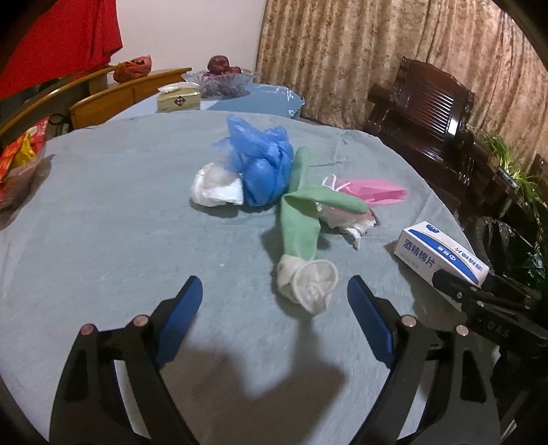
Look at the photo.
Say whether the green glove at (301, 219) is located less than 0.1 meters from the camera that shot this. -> no
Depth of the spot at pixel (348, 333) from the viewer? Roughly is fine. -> ~0.14 meters
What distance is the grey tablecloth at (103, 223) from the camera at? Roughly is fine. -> ~0.19 meters
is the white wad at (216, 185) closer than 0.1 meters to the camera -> no
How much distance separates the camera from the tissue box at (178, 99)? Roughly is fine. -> ~0.43 meters
